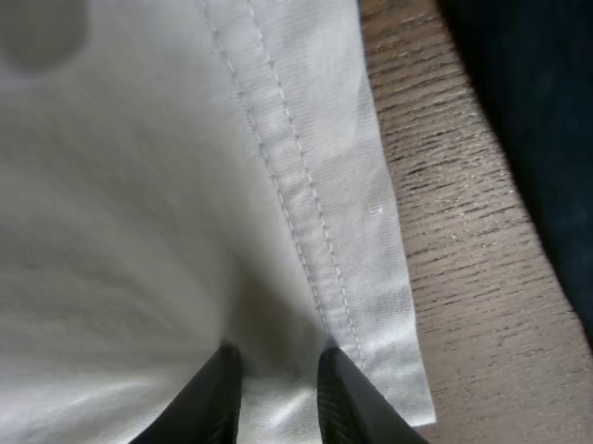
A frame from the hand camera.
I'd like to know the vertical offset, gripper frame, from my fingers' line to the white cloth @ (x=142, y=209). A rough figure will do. up: 4cm
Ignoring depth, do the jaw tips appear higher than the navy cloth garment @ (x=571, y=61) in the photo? no
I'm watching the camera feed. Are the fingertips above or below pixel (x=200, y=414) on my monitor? above
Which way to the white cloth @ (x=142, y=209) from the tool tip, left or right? left
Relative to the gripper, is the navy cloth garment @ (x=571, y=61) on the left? no
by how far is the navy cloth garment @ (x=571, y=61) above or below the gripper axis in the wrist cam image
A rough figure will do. up: 7cm
